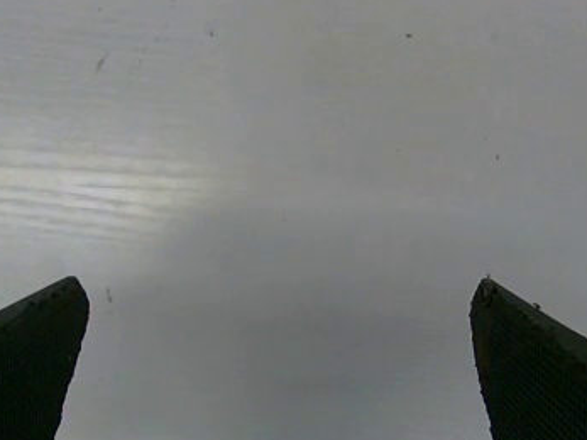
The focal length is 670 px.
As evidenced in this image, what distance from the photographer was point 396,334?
0.310 meters

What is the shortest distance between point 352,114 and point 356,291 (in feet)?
0.270

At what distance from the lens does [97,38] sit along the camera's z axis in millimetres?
290

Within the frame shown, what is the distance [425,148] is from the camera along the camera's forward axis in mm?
314

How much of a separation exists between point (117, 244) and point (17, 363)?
0.587ft

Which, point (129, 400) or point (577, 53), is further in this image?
point (577, 53)

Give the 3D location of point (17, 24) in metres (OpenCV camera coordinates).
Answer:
(-0.118, -0.084, 0.285)

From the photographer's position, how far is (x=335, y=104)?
30.7 cm

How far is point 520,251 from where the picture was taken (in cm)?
32.1

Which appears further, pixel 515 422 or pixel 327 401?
pixel 327 401

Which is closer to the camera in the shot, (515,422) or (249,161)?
(515,422)

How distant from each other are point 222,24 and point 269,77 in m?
0.032

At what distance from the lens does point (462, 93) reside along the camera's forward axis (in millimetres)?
317

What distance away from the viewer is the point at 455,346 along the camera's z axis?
1.033 feet

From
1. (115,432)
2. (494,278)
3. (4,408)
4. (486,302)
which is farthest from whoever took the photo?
(494,278)

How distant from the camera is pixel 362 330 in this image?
30.8 centimetres

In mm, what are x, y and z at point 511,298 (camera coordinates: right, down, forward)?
(42, 15, 129)

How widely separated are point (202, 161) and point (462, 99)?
0.418 ft

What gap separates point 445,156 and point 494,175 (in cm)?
2.6

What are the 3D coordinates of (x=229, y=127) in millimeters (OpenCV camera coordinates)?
(-29, -41, 299)

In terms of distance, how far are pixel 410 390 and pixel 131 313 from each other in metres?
0.133

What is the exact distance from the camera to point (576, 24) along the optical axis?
0.328m

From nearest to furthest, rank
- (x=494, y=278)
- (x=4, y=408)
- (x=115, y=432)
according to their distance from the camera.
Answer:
(x=4, y=408) → (x=115, y=432) → (x=494, y=278)
